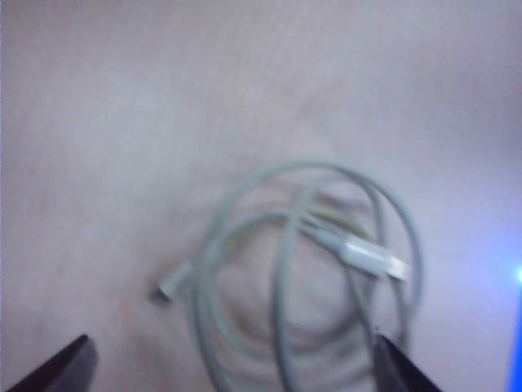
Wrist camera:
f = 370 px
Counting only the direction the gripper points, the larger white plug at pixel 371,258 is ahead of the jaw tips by 5.5 centimeters.
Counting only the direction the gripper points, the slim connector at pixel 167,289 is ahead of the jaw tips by 3.9 centimeters.
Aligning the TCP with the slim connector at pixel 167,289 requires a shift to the left.
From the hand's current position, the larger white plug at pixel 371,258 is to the right.
